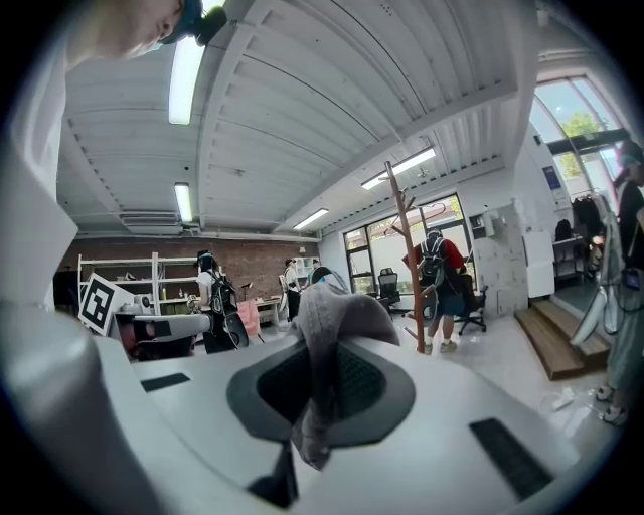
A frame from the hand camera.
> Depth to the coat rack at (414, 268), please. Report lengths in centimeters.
64.0 cm, roughly.
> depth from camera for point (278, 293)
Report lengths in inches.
Looks like 179.9 in.
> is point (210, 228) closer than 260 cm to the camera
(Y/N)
N
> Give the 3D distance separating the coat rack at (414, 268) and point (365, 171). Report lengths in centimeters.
Best guess: 249.5 cm.
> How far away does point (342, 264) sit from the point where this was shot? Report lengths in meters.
Looks like 5.143 m.
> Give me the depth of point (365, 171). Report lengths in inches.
I'd estimate 98.8 in.
